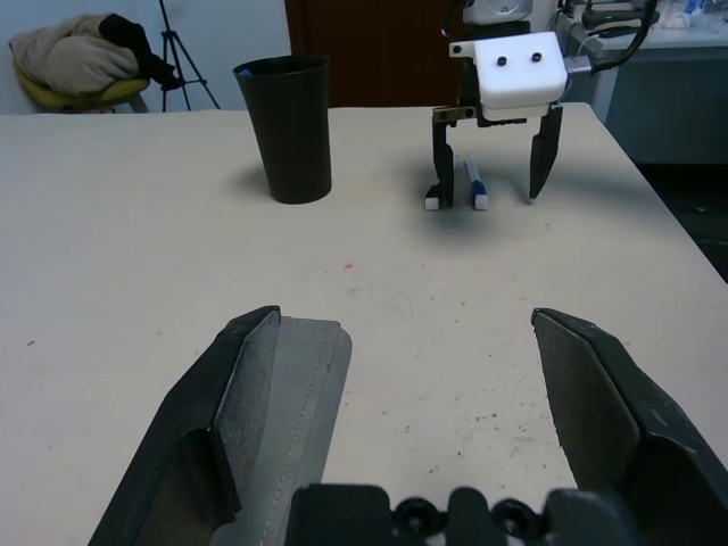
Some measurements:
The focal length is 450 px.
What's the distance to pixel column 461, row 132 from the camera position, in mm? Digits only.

534

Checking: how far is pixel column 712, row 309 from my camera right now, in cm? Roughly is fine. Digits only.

25

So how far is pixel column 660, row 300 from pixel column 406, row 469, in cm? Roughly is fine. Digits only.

19

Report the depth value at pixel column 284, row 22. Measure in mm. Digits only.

1923

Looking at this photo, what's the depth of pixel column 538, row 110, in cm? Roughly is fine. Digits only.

27

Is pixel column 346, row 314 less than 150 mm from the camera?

no

